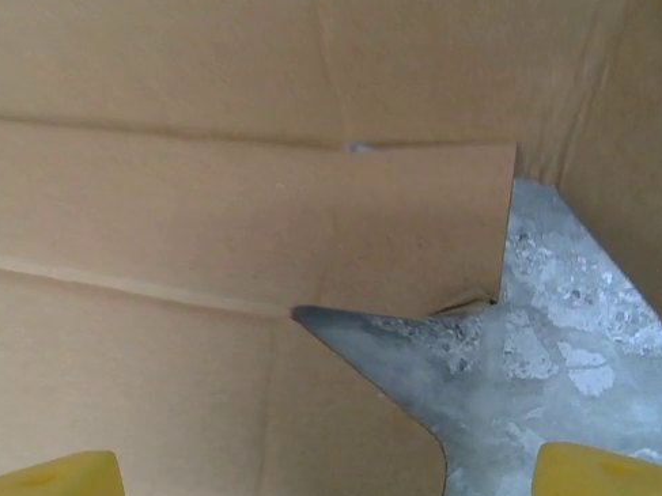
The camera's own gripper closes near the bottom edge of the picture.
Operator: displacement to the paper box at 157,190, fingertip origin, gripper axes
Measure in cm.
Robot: left by 5.6 cm, then up by 2.1 cm, then forward by 10.4 cm
